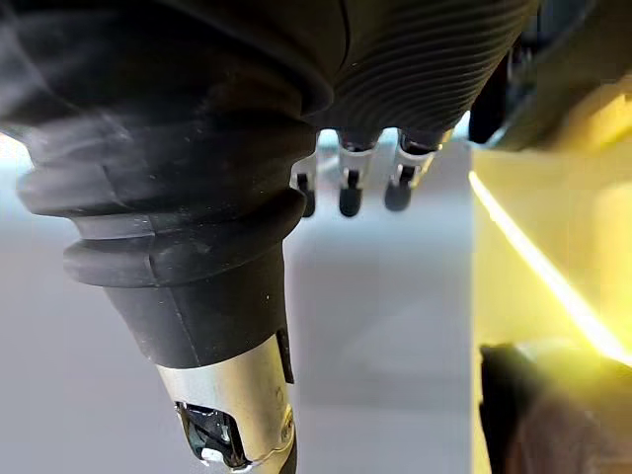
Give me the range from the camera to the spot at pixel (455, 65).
7.2 cm
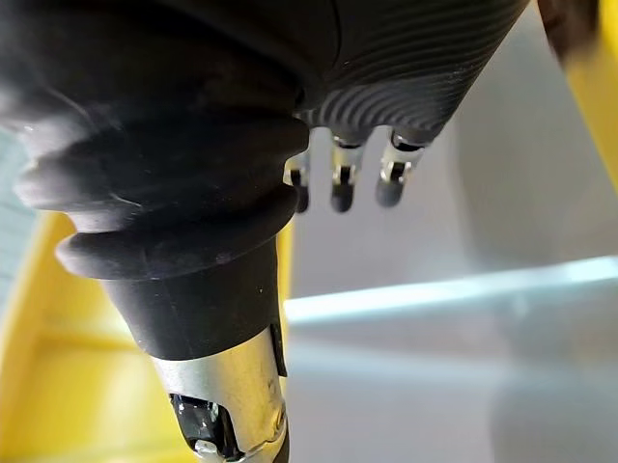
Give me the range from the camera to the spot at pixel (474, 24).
6.5 cm
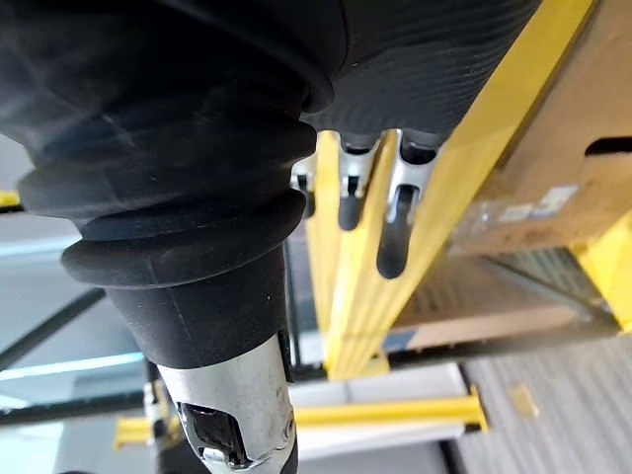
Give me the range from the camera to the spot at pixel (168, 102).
4.4 cm
